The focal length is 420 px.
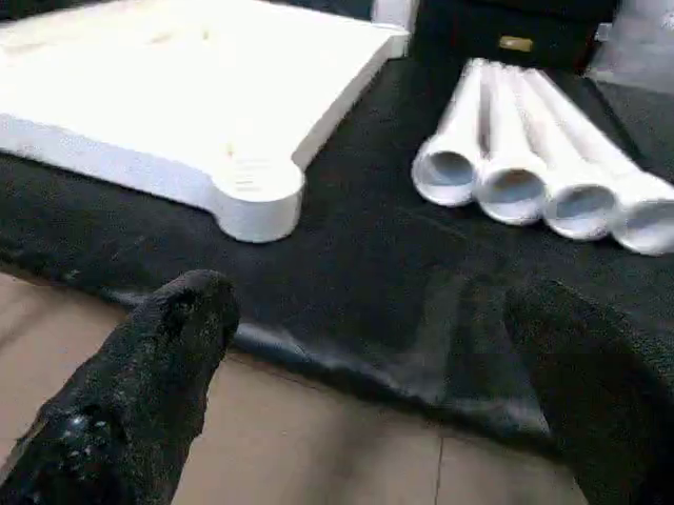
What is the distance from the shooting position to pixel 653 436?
2.43 inches

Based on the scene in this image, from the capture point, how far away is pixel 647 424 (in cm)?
6.2

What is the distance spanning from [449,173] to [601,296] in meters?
0.183

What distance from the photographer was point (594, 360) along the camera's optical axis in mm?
71

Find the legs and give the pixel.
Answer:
(526,147)

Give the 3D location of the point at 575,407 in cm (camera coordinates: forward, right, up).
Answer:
(7.5, 4.3, -2.8)

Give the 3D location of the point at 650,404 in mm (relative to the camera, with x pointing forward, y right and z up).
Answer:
(61, 46, -22)

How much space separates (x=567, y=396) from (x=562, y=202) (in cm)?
39.7

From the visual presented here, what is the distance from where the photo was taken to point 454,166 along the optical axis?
0.434 m

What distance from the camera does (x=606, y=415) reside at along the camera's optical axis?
0.225 feet

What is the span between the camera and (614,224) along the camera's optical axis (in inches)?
16.26

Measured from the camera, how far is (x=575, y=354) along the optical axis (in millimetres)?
75

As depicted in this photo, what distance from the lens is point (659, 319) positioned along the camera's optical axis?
32.8 centimetres
